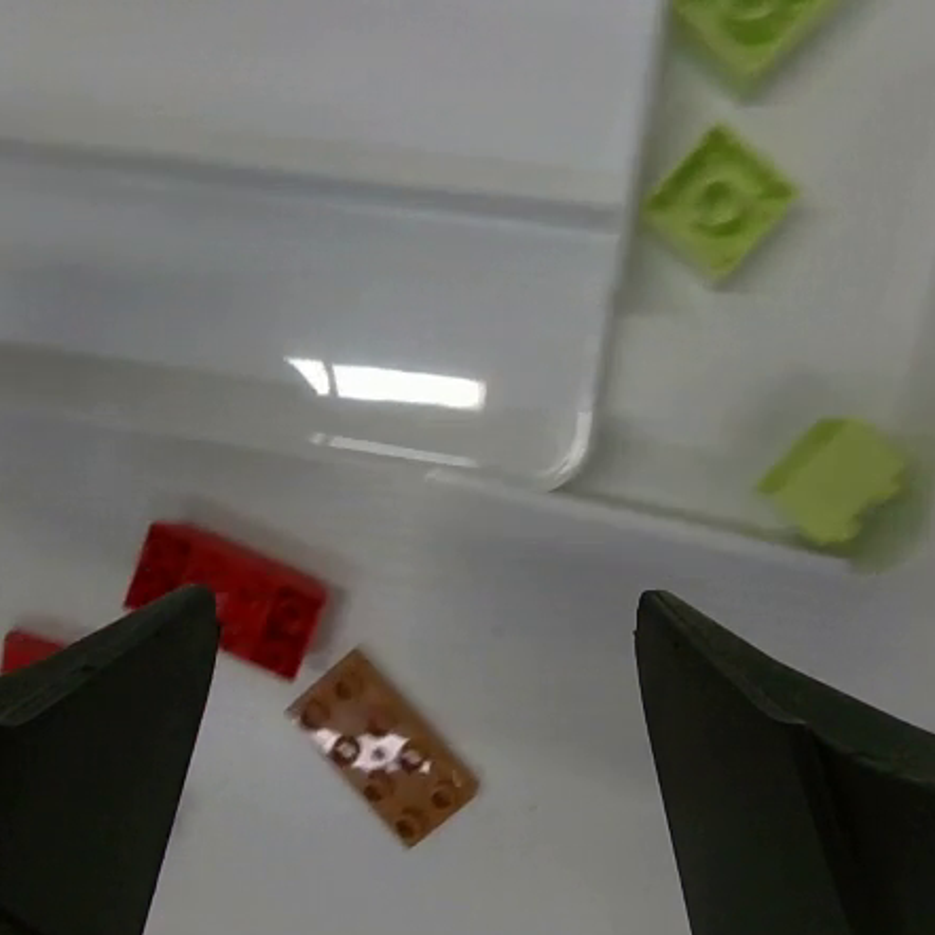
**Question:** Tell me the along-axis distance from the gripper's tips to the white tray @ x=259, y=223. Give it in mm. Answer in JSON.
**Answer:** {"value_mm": 162}

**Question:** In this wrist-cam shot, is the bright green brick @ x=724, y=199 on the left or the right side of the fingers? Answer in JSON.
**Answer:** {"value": "right"}

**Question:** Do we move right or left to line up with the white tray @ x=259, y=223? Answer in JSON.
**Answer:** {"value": "left"}

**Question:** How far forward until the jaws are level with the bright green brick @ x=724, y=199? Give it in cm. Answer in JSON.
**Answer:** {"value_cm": 13.6}

